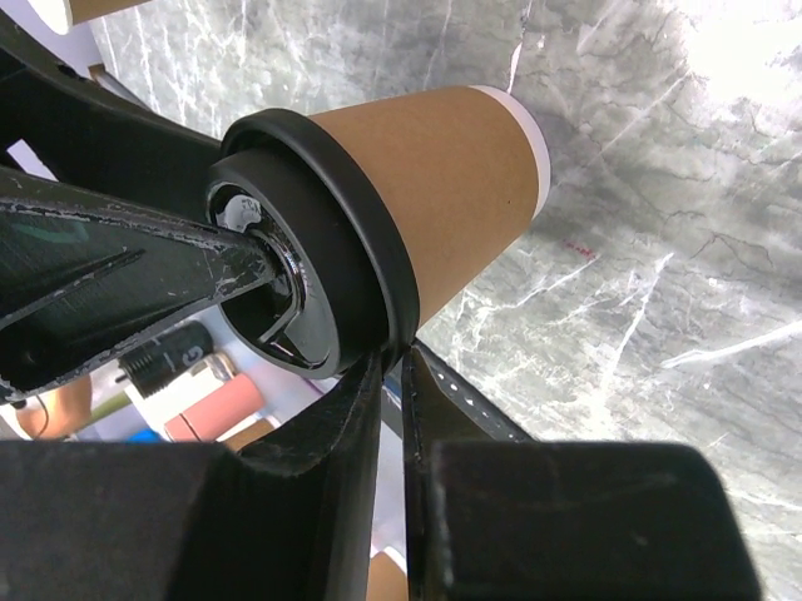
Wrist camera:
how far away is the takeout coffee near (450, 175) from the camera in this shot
~5.6 in
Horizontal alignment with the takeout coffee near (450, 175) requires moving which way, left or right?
right
